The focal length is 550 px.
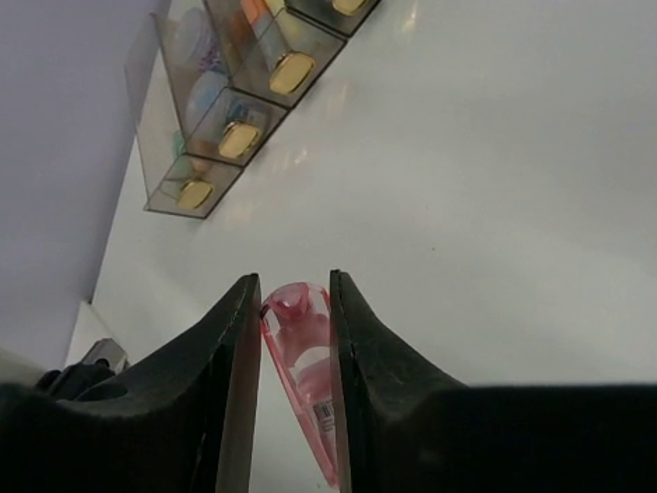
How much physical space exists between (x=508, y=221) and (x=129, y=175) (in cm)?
56.3

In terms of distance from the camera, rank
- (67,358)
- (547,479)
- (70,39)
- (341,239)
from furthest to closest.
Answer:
(67,358) > (70,39) > (341,239) > (547,479)

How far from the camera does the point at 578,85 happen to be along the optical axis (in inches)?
11.26

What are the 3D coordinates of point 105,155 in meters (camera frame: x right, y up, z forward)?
(-0.303, 0.123, 0.735)

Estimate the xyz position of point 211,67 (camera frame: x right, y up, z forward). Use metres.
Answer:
(-0.101, 0.155, 0.468)

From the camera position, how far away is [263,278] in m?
0.468

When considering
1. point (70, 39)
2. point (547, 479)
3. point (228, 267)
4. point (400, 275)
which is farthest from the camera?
point (70, 39)

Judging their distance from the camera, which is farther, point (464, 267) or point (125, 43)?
point (125, 43)

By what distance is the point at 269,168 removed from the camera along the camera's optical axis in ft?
1.583

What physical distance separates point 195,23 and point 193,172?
0.142 meters

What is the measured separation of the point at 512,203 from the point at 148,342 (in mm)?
449

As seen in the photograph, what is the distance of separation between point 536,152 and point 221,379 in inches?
10.36

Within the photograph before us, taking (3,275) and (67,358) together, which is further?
(67,358)

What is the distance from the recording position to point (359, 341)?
0.097 m

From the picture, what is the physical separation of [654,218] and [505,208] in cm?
7.6

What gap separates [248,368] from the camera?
86 millimetres

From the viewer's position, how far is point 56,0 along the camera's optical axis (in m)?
0.639

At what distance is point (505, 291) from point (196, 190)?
305 mm

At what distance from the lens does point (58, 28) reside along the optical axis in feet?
2.131

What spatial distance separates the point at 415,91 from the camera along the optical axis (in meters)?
0.369

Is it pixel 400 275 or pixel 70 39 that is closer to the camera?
pixel 400 275

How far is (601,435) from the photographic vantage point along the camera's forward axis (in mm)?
34

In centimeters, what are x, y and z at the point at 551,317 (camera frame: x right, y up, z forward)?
(11.3, -3.6, 28.3)
